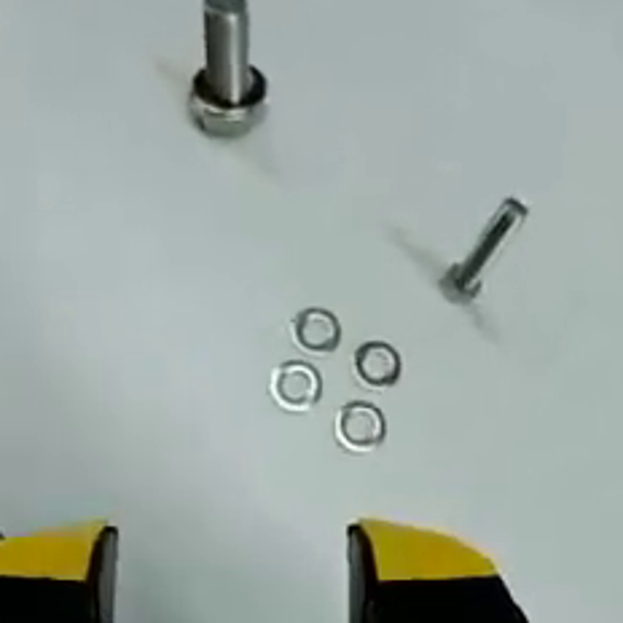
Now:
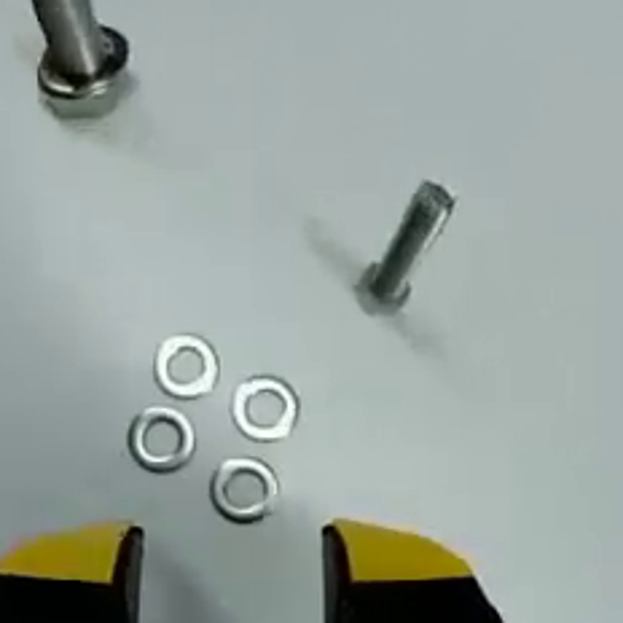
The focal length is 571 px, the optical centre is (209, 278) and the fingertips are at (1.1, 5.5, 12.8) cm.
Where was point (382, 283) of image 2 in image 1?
[464, 278]
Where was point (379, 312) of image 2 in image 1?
[459, 301]
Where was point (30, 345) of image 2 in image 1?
[183, 312]
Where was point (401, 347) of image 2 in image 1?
[475, 334]
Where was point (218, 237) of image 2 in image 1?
[336, 237]
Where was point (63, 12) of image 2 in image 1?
[228, 50]
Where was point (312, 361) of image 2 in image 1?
[409, 335]
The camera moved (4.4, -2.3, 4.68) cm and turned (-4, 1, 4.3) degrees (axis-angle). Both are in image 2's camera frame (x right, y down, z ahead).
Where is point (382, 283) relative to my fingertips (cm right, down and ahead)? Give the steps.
In image 1: (464, 278)
Lens distortion: too large to triangulate
Estimated depth ≈ 16.4 cm
Right of the camera ≈ 5.2 cm
Down from the camera ≈ 0.1 cm
From the fingertips = (right, down, depth) - fingertips = (5.2, 0.1, 16.4) - (1.1, 5.5, 12.8) = (4.1, -5.4, 3.6) cm
Between the fingers? no
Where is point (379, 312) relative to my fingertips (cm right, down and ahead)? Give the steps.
In image 1: (459, 301)
Lens distortion: noticeable, but triangulation still works here
Corrected for the turn = (459, 301) rotated by (4, -1, -4.3) degrees = (447, 243)
Shift in y = 243 - 312 = -69 px
Pixels from centre = 243 - 278 = -35 px
Depth = (focal length × move down - pixels from centre × move ahead) / shift = (571 × (-2.3) - (-35) × 4.68) / (-69) = (-1313.3 - (-163.8)) / (-69) = -1149.5 / (-69) = 16.7 cm
Right of the camera ≈ 5.2 cm
Down from the camera ≈ 1.0 cm
From the fingertips = (right, down, depth) - fingertips = (5.2, 1.0, 16.7) - (1.1, 5.5, 12.8) = (4.1, -4.5, 3.9) cm
Between the fingers? no
